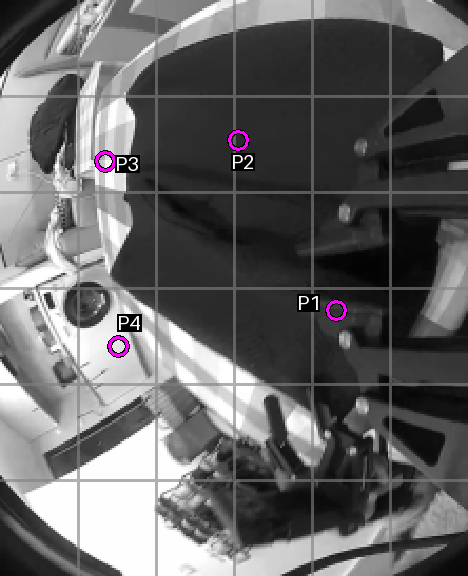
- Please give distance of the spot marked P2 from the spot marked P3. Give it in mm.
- 386 mm
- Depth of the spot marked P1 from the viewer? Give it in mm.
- 79 mm
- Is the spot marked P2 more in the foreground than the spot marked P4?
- yep
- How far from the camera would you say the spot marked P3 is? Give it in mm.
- 351 mm
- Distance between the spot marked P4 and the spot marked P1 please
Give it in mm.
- 2763 mm
